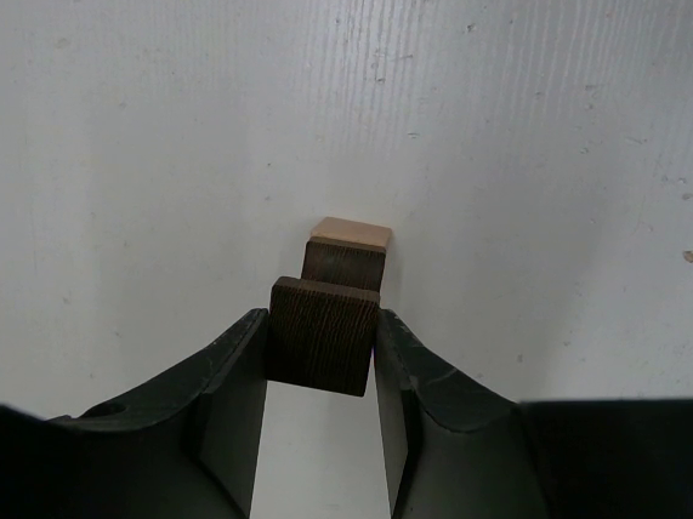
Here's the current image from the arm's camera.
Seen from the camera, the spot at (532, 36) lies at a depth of 0.180 meters.
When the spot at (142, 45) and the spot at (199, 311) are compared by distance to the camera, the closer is the spot at (142, 45).
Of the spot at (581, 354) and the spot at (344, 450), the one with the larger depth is the spot at (344, 450).
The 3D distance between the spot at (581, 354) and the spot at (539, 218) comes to 0.065 meters.
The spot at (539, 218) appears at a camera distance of 0.197 meters.
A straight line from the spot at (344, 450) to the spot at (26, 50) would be 0.246 meters long.
